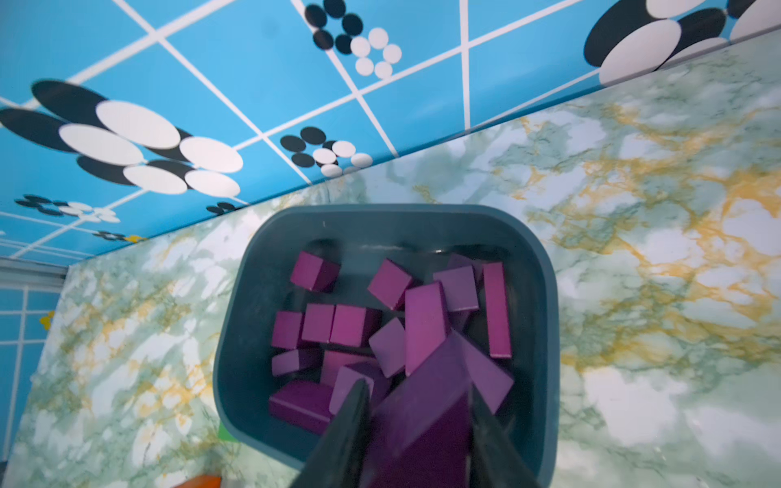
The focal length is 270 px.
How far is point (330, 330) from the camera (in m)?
0.23
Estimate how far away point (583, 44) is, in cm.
21.8
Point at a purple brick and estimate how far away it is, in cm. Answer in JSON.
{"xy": [391, 280], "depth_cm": 21.8}
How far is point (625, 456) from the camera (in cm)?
16.7
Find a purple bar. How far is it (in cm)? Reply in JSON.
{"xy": [492, 270], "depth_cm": 19.4}
